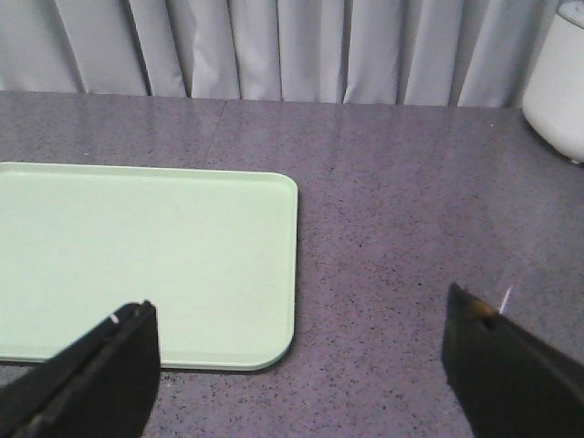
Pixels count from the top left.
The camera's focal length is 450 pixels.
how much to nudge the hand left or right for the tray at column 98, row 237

19.4 centimetres to the left, more or less.

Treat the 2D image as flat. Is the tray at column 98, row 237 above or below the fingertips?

In the 2D image, the tray at column 98, row 237 is above the fingertips.

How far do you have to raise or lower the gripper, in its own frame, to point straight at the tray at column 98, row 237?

Move 11.3 centimetres down.

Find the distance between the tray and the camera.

44.7 centimetres from the camera.

